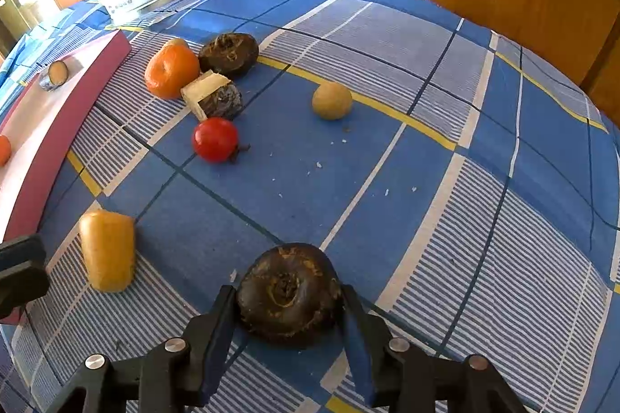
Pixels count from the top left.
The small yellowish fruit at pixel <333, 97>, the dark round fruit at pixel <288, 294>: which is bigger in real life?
dark round fruit
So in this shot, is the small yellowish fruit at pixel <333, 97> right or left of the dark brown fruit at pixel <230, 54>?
right
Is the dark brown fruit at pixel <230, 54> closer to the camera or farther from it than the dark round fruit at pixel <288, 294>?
farther
